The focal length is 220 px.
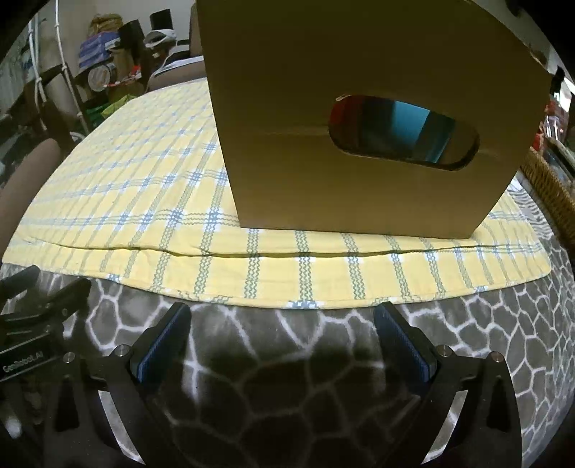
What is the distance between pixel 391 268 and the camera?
0.12 m

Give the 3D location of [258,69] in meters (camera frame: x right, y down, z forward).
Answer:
(-0.009, -0.064, 0.065)

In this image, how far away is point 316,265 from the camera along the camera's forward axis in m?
0.12

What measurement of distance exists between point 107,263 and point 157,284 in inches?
2.14

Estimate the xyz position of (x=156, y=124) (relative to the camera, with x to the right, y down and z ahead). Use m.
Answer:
(-0.190, -0.174, 0.264)

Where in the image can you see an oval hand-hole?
(402, 131)

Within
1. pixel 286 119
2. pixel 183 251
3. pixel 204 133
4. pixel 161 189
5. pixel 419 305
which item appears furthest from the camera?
pixel 204 133

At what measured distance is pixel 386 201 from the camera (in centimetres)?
11.2

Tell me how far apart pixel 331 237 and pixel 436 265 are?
74mm

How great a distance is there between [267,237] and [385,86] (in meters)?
0.10

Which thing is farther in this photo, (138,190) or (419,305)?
(138,190)

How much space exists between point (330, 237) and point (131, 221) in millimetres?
150

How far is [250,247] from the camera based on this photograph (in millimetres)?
130

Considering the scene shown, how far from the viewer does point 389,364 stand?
0.09 meters

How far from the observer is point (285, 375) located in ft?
0.29

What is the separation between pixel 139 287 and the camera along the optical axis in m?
0.11

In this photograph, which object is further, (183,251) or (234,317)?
(183,251)

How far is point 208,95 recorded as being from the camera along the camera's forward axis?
324mm
